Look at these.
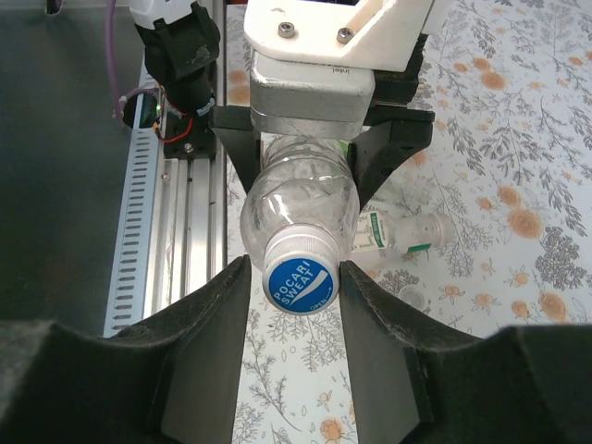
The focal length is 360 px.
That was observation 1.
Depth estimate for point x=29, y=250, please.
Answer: About 43.4 centimetres.
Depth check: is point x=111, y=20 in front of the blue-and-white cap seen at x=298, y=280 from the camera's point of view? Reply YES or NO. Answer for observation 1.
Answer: NO.
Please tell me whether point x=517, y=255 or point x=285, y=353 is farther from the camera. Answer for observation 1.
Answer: Point x=517, y=255.
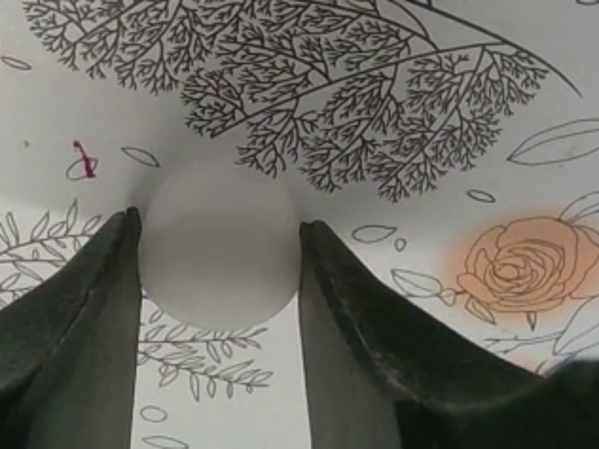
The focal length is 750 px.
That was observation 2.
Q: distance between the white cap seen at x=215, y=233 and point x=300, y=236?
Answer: About 1.6 centimetres.
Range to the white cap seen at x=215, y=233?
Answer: About 13.7 centimetres.
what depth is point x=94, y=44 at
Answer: About 12.6 centimetres.
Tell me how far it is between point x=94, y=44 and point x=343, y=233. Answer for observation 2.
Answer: About 6.3 centimetres.
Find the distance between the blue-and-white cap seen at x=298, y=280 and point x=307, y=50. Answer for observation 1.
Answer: About 8.1 centimetres.
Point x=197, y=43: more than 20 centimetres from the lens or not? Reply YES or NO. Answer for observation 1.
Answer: YES.
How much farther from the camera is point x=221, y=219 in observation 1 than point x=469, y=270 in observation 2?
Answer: 29.6 centimetres.
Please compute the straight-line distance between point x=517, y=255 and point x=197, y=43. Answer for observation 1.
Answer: About 46.2 centimetres.
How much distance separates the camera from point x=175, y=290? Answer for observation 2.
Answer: About 14.1 centimetres.
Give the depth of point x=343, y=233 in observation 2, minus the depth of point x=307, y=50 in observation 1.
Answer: 3.4 centimetres.
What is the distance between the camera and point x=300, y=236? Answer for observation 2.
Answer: About 14.1 centimetres.
